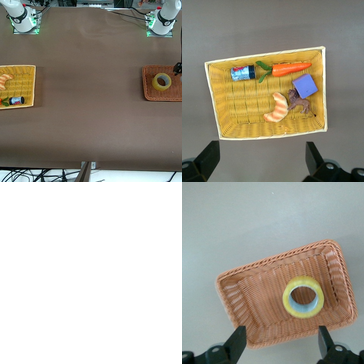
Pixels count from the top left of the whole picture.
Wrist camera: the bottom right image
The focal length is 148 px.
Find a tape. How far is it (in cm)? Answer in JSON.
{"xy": [303, 279], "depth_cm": 40.6}
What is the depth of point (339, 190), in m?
0.382
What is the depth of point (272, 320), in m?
0.476
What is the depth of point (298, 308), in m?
0.427
